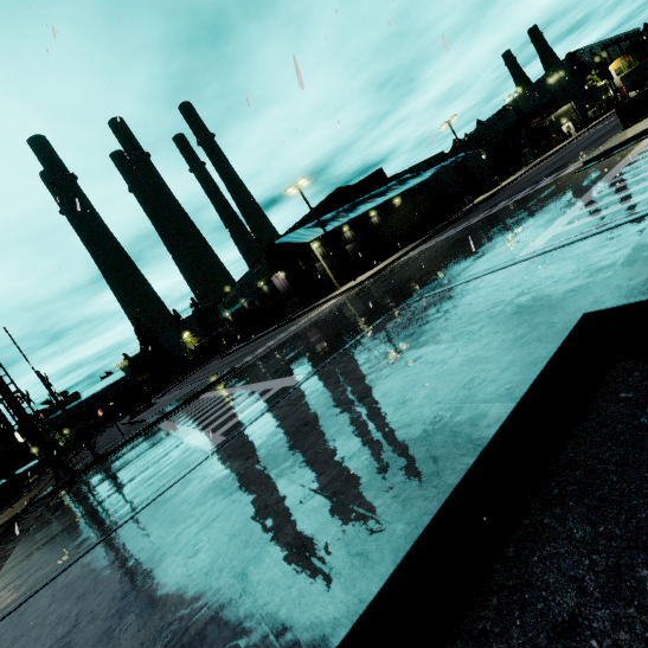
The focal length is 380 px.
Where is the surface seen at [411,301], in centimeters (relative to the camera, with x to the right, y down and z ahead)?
(197, -51, 843)

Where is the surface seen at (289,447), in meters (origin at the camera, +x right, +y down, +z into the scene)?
(-0.40, 1.45, 4.55)

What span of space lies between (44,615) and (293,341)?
1500 cm

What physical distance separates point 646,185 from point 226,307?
60220 mm

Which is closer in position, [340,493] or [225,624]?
[225,624]

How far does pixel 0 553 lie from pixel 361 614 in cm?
1408

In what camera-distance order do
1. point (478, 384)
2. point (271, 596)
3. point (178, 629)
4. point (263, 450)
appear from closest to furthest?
point (271, 596), point (178, 629), point (478, 384), point (263, 450)

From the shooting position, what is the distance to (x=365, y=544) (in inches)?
89.8

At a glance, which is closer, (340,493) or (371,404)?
(340,493)

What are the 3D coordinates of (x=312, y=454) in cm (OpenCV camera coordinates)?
(-12, 133, 396)

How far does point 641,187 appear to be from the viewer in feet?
23.0

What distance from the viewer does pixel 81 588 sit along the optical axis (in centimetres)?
437

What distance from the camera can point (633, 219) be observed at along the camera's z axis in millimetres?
4680

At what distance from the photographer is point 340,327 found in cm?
1366

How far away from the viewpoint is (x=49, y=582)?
17.1 ft

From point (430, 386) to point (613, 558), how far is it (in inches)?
77.8

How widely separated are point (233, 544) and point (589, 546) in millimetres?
2533

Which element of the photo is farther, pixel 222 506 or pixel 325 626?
pixel 222 506

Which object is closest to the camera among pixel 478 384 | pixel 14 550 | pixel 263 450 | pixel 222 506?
pixel 478 384

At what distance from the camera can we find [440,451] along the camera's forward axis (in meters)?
2.67

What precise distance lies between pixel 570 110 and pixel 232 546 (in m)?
80.1

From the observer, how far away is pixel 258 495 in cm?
381

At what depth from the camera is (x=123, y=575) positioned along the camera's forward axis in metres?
4.00
